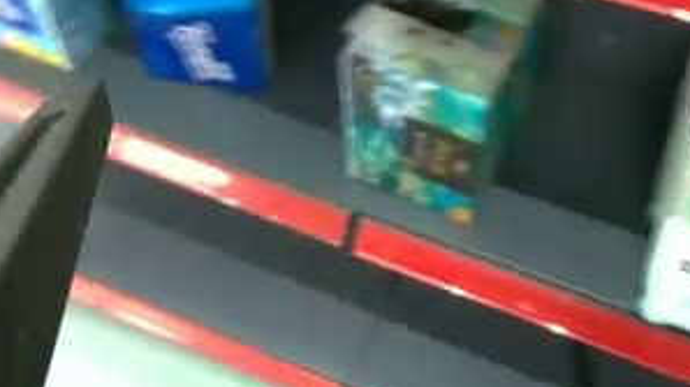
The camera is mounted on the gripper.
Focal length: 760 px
<question>From the camera's point of view, is the surface at (309, 281) or the surface at (336, 8) farther away?</question>
<answer>the surface at (309, 281)</answer>
<question>From the camera's point of view, is the surface at (297, 283) or the surface at (596, 52) farther away?</question>
<answer>the surface at (297, 283)</answer>
<question>From the camera's point of view, is the surface at (204, 320) or the surface at (658, 170) farther away?</question>
<answer>the surface at (204, 320)</answer>
<question>Check whether the distance from the camera to the surface at (448, 237) is below 2 m. (Y/N)</question>
<answer>Y</answer>
<question>How far would I have to move to get from the surface at (658, 170) to the surface at (309, 281) in a straight line in meters?</question>
<answer>0.479 m</answer>
<question>The surface at (297, 283) to the surface at (596, 52), how far in meters?</question>
<answer>0.486 m</answer>
